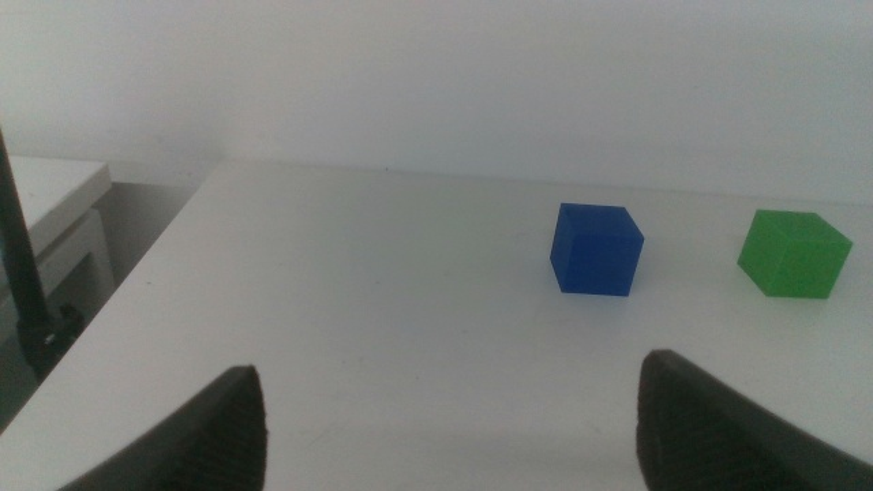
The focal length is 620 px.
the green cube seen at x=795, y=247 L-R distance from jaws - Right by 26.0 centimetres.
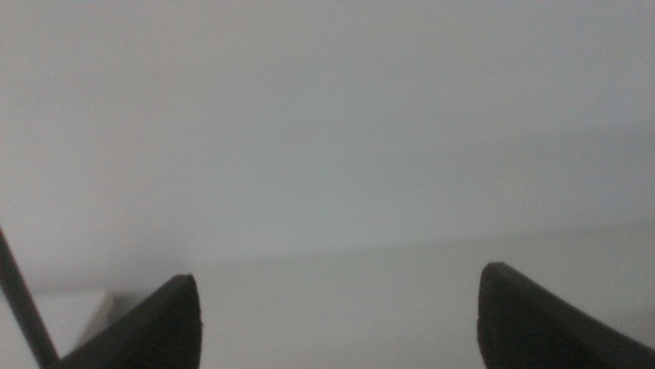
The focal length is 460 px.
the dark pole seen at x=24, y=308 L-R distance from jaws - Left by 27.7 centimetres.
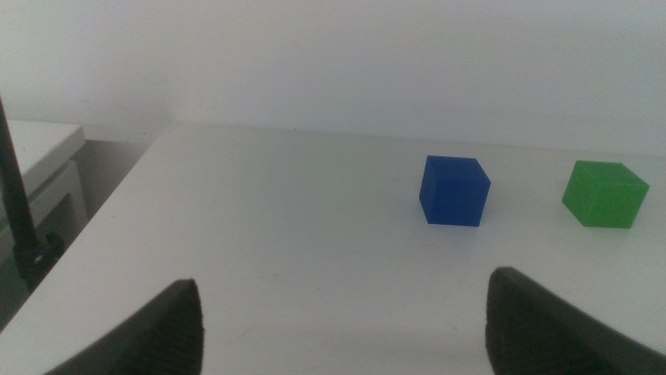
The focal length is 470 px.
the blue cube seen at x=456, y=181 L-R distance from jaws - Right by 11.1 centimetres.
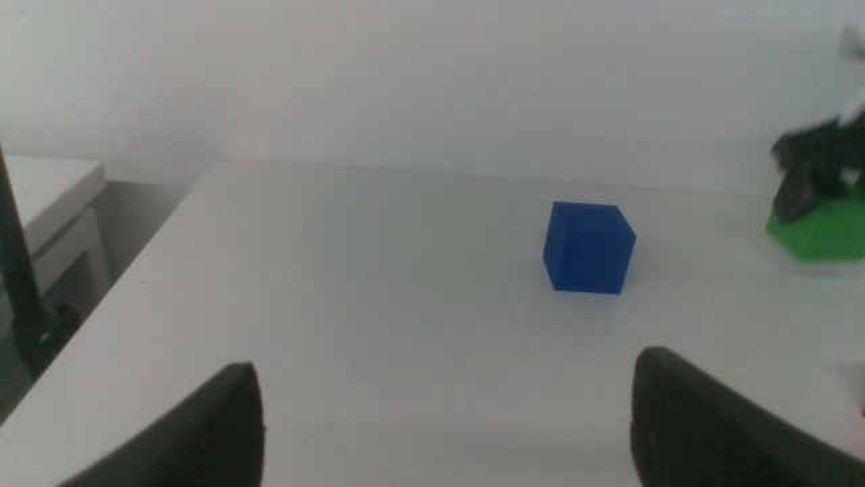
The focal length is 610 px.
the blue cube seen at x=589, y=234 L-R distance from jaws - Right by 10.8 centimetres.
